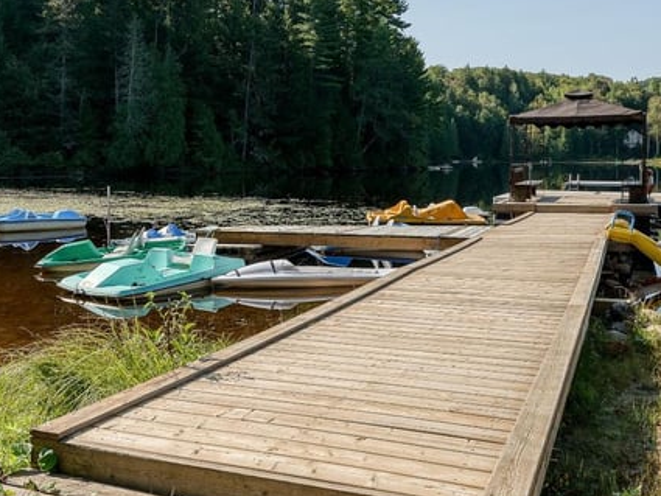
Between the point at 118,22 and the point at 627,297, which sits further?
the point at 118,22

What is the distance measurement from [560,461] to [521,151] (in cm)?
1750

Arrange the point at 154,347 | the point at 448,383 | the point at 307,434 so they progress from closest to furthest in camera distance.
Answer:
the point at 307,434 → the point at 448,383 → the point at 154,347

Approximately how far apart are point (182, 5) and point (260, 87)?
7986mm

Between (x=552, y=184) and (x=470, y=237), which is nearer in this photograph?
(x=470, y=237)

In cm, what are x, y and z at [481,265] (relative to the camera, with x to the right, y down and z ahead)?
(202, 18, 951)

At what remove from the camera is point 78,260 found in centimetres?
1382

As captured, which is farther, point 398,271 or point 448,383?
point 398,271

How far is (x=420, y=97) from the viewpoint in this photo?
57963 mm

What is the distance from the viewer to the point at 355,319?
6.48 m

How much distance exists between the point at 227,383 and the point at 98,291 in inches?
301

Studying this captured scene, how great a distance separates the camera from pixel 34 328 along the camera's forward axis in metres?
10.2

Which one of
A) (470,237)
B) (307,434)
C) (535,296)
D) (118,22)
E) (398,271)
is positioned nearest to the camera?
(307,434)

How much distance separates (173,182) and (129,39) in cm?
1164

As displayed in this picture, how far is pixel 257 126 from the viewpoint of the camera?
5186cm

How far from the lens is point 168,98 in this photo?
145ft

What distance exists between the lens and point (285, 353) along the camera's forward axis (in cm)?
540

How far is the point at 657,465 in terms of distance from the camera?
493 centimetres

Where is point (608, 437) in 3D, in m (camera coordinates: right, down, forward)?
(2.07, 1.37, 5.41)

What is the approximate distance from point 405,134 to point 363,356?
51842 mm

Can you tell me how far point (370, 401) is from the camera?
14.3ft

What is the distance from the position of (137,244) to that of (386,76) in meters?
43.4

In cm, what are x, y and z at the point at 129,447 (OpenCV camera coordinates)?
(-101, 98, 375)
